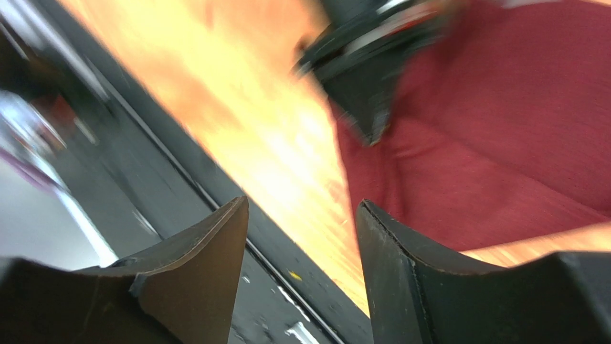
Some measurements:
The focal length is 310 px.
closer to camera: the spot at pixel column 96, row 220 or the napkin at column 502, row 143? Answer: napkin at column 502, row 143
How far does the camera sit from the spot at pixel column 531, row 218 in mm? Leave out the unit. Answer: 244
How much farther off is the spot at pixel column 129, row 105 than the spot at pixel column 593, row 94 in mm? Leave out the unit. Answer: 110
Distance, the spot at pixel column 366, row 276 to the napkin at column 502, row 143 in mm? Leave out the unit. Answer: 205
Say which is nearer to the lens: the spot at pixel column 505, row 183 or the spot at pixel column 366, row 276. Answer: spot at pixel column 366, row 276
